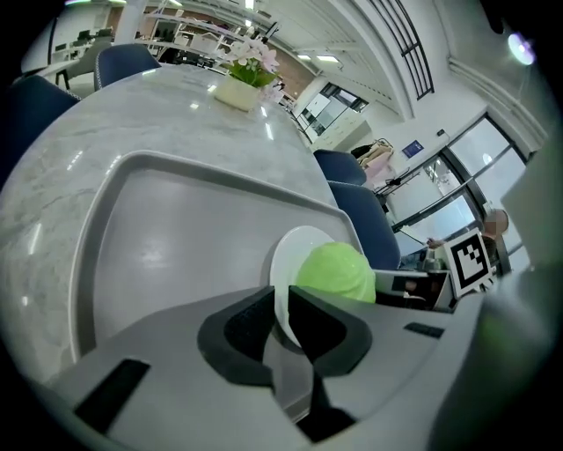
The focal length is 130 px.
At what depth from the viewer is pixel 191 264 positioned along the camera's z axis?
0.091m

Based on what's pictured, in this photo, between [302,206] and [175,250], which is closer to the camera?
[175,250]

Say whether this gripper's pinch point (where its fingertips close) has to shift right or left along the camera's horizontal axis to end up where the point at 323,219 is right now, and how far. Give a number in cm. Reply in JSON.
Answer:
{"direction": "right", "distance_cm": 7.2}

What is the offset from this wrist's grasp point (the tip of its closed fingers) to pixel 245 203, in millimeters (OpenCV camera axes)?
(-49, -80, 42)

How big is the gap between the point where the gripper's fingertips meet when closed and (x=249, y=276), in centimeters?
3.7

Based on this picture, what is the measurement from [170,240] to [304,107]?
6622mm

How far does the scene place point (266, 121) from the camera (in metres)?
0.377

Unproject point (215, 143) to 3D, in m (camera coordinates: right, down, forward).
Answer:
(-0.111, -0.139, 0.191)

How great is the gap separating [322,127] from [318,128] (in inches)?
6.24

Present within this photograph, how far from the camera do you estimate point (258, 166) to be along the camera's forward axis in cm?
22.7

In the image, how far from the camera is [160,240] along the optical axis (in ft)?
0.276

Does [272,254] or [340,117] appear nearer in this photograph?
[272,254]

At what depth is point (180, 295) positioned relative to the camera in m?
0.076

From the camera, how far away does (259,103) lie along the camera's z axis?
1.511 feet

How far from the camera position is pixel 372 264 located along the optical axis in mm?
304

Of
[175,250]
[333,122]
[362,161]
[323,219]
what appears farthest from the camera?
[333,122]

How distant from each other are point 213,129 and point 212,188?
164 mm

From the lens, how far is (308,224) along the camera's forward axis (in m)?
0.211

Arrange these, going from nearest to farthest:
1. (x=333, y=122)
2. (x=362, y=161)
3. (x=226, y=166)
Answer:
(x=226, y=166)
(x=362, y=161)
(x=333, y=122)

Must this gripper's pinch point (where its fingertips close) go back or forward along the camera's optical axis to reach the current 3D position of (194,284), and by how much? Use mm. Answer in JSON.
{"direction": "back", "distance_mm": 24}

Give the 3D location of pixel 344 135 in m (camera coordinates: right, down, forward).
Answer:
(1.700, -2.411, 2.963)

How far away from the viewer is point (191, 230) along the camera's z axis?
0.337ft

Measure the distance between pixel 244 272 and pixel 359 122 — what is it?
13.657 feet

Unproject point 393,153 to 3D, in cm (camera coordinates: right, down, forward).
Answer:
(240.3, -152.6, 212.6)

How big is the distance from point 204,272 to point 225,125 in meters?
0.292

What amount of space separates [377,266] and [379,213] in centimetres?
16.0

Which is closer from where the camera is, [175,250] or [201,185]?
[175,250]
